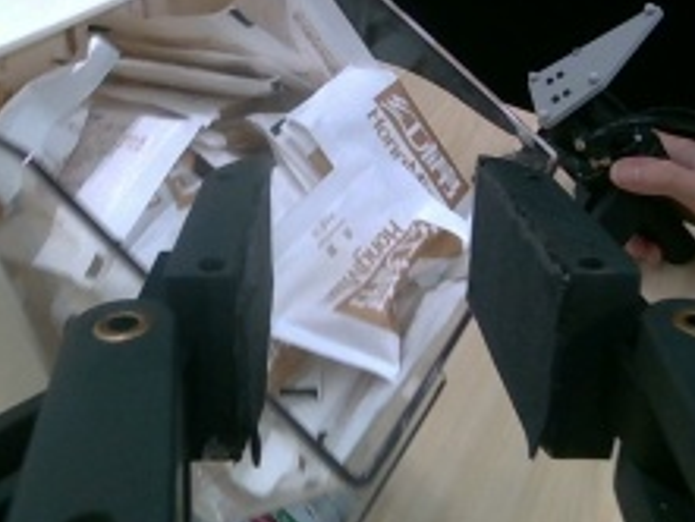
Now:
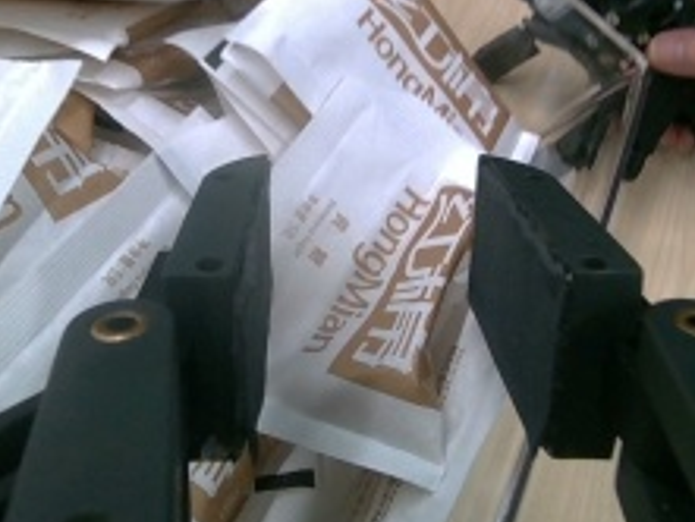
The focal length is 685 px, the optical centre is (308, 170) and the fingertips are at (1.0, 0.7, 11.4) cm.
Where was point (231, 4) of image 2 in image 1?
[284, 103]
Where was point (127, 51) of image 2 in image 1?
[219, 124]
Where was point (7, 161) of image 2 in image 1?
[155, 173]
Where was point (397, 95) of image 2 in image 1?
[390, 162]
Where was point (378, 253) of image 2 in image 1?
[369, 256]
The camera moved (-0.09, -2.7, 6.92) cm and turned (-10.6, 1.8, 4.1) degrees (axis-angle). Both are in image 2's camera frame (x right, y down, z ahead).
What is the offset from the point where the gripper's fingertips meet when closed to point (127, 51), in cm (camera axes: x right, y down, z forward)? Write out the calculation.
In image 1: (219, 124)
Lens distortion: small
Without the rotation = (219, 124) rotated by (10.6, -1.8, -4.1) degrees = (186, 1)
Disparity in x = 186 - 127 = 59 px
Pixels from centre = 186 - 308 = -122 px
Depth = (focal length * move right - pixels from centre * move ahead) / disparity = (685 * (-0.09) - (-122) * 6.92) / 59 = (-61.65 - (-844.24)) / 59 = 782.59 / 59 = 13.3 cm
Right of the camera = (x - centre x) * depth / focal length = (127 - 308) * 13.3 / 685 = -3.5 cm
Down from the camera = (y - centre y) * depth / focal length = (51 - 170) * 13.3 / 685 = -2.3 cm
Offset = (right, down, depth) - fingertips = (-3.5, -2.3, 13.3) - (1.0, 0.7, 11.4) = (-4.5, -3.0, 1.9) cm
Would closing now pinch that exact spot? no
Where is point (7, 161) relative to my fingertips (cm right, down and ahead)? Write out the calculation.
In image 1: (155, 173)
Lens distortion: small
Without the rotation = (155, 173) rotated by (10.6, -1.8, -4.1) degrees = (126, 57)
Disparity in x = 126 - 7 = 119 px
Pixels from centre = 126 - 308 = -182 px
Depth = (focal length * move right - pixels from centre * move ahead) / disparity = (685 * (-0.09) - (-182) * 6.92) / 119 = (-61.65 - (-1259.44)) / 119 = 1197.79 / 119 = 10.1 cm
Right of the camera = (x - centre x) * depth / focal length = (7 - 308) * 10.1 / 685 = -4.4 cm
Down from the camera = (y - centre y) * depth / focal length = (161 - 170) * 10.1 / 685 = -0.1 cm
Offset = (right, down, depth) - fingertips = (-4.4, -0.1, 10.1) - (1.0, 0.7, 11.4) = (-5.4, -0.8, -1.3) cm
Would closing now pinch that exact spot? no
